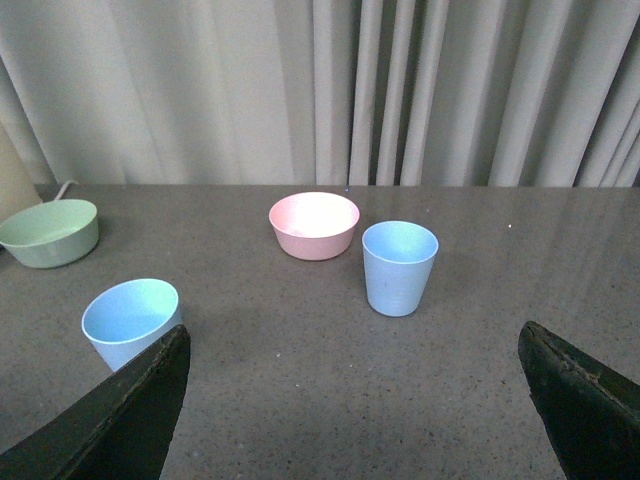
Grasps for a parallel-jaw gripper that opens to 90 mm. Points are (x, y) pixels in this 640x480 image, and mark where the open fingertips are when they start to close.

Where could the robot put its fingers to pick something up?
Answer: [[355, 258], [440, 267]]

